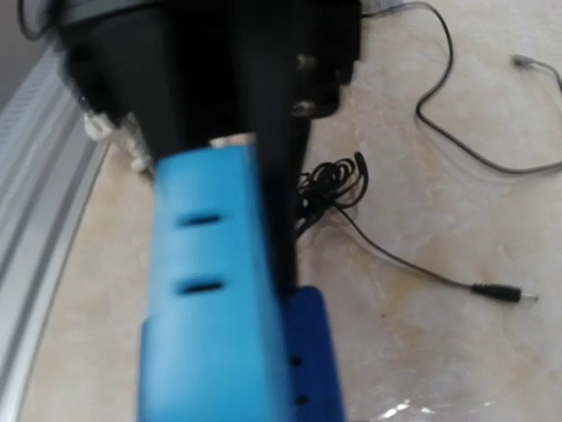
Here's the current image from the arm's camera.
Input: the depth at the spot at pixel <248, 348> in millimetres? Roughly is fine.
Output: around 58 mm
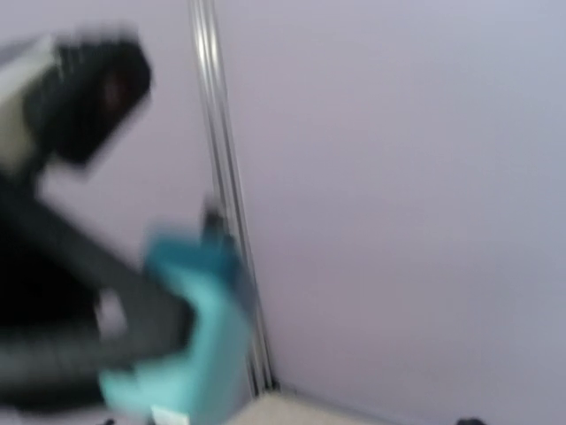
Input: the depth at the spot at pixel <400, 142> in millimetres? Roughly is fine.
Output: around 553 mm
